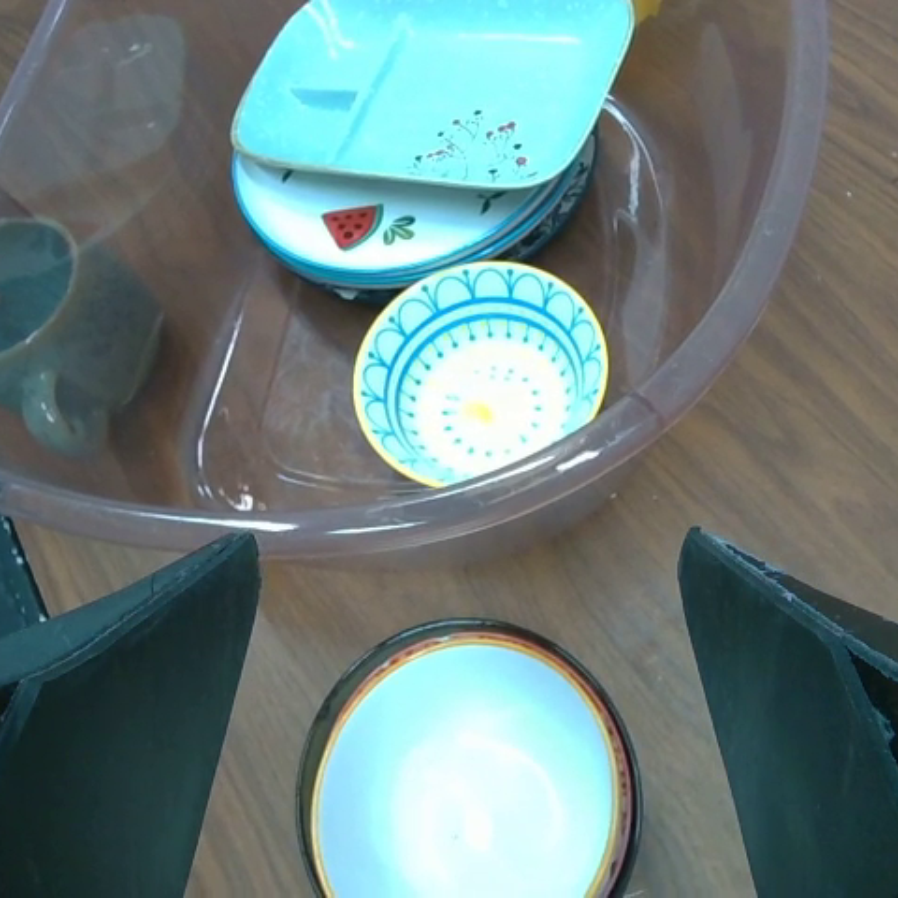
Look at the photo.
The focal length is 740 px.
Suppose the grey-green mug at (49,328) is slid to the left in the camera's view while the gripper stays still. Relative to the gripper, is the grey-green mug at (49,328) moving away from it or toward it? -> away from it
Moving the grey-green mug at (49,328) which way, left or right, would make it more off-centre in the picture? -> left
